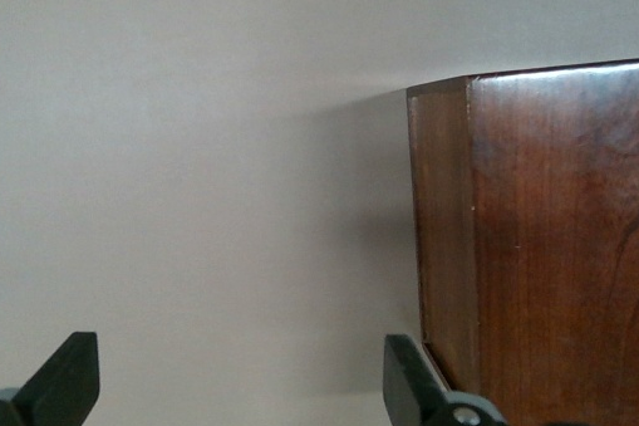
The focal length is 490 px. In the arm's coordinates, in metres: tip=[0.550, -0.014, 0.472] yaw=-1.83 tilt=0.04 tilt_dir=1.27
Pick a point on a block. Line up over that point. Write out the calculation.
Block: at (541, 165)
Going straight down, the gripper lands at: (279, 192)
Offset right in the image ≈ 0.231 m
Offset up in the image ≈ 0.045 m
Image right, in the arm's axes = (cos(yaw), sin(yaw)) = (cos(-1.83), sin(-1.83)) = (-0.256, -0.967)
Image up, in the arm's axes = (-sin(yaw), cos(yaw)) = (0.967, -0.256)
Move = offset right × image right + offset up × image up = 0.231 × (-0.256, -0.967) + 0.045 × (0.967, -0.256) = (-0.016, -0.235) m
New position = tip + move = (0.550, -0.014) + (-0.016, -0.235) = (0.534, -0.249) m
Length of the move = √((-0.016)² + (-0.235)²) = 0.236 m
Lined up already (within 0.02 m)? 0.236 ≥ 0.02, so no
